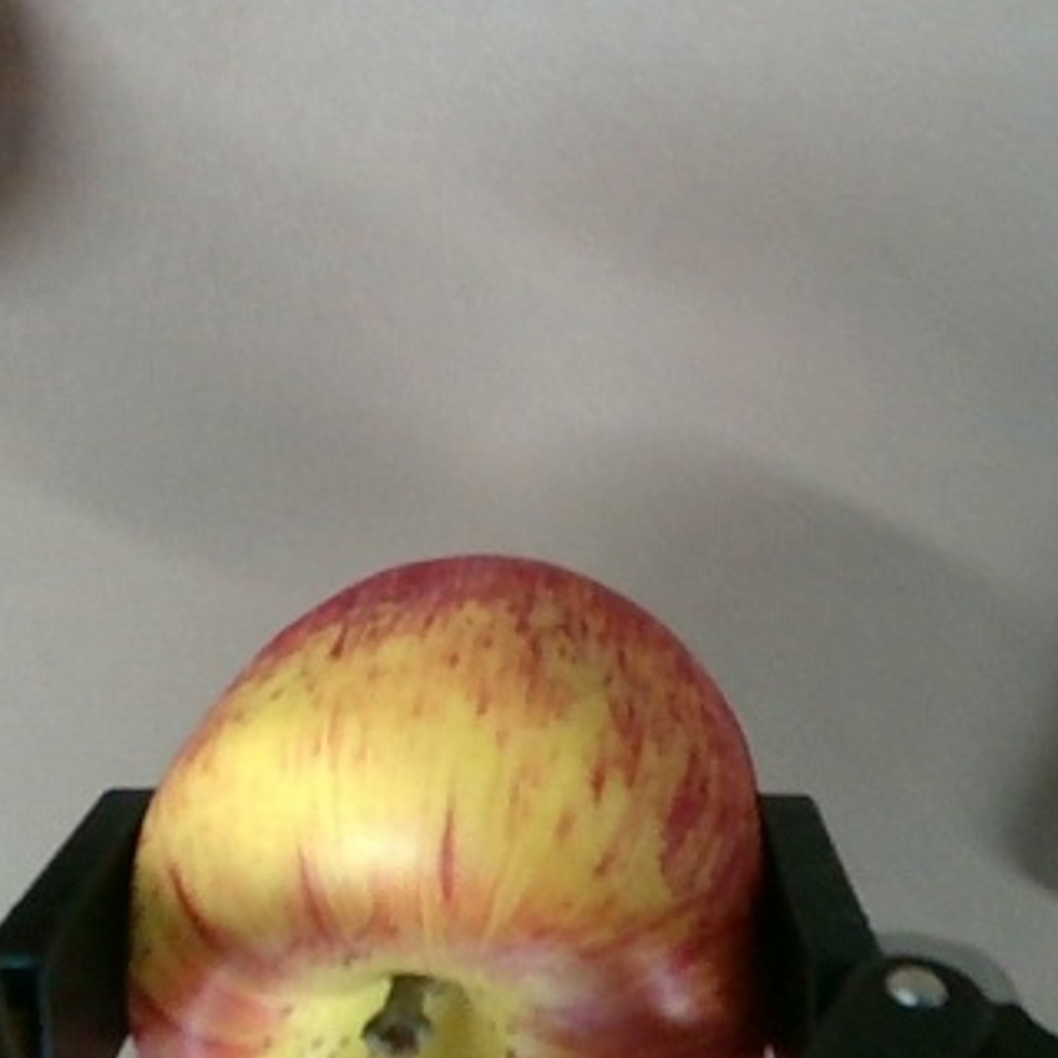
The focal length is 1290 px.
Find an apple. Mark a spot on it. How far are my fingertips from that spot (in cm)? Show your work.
Where the fingertips would meet: pixel (455, 885), depth ≈ 16.4 cm
Apple: pixel (447, 851), depth ≈ 12.3 cm
Ahead = object depth − fingertip depth = 12.3 − 16.4 = -4.1 cm
Right of the fingertips ≈ 0.2 cm
Down from the fingertips ≈ -1.9 cm
Distance = √(ahead² + right² + down²) = √((-4.1)² + 0.2² + (-1.9)²) = 4.5 cm
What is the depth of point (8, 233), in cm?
26.5
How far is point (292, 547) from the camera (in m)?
0.277
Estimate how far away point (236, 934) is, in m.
0.125
